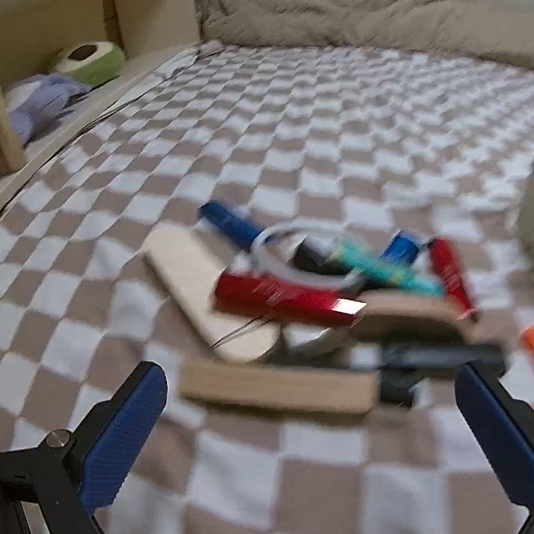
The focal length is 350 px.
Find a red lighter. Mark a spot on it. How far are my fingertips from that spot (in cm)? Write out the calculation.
Where the fingertips would meet: at (307, 356), depth ≈ 13.1 cm
Red lighter: at (237, 295), depth ≈ 18.5 cm
Forward = object depth − fingertip depth = 18.5 − 13.1 = 5.4 cm
Right of the fingertips ≈ -3.8 cm
Down from the fingertips ≈ -1.9 cm
Total distance = √(forward² + right² + down²) = √(5.4² + (-3.8)² + (-1.9)²) = 6.9 cm
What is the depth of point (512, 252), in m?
0.257
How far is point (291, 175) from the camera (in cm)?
33.0
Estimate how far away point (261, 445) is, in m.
0.149
